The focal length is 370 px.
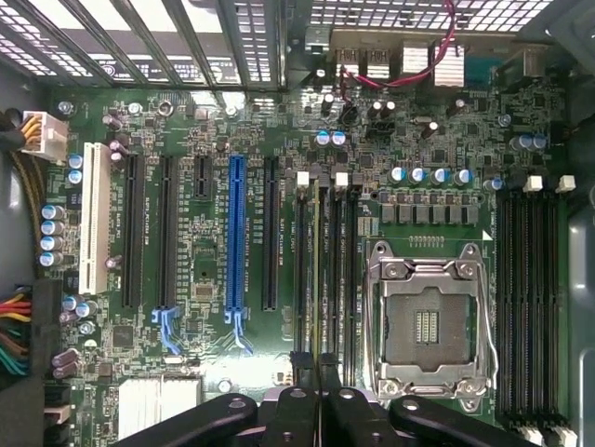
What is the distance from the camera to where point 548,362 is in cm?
22.3

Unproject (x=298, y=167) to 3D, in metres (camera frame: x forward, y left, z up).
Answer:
(0.225, -0.001, 0.037)

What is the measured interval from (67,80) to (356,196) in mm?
183

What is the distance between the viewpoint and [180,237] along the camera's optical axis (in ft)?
0.72

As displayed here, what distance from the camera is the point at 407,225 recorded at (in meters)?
0.23

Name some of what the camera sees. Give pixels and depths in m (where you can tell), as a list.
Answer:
- ram (316,271)
- empty CPU socket (425,321): 0.221 m

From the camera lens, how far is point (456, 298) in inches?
8.75

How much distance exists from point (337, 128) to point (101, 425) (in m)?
0.23

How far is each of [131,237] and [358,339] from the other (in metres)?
0.15

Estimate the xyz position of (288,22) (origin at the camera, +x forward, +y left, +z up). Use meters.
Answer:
(0.173, 0.004, 0.097)

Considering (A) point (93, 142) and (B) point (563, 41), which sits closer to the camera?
(B) point (563, 41)

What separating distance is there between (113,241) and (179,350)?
0.251ft

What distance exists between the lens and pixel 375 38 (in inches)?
7.81

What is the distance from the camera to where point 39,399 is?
18.9 centimetres

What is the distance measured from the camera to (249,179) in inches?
8.79

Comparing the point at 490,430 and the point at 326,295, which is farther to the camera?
the point at 326,295

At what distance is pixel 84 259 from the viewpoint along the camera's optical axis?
20.5 centimetres
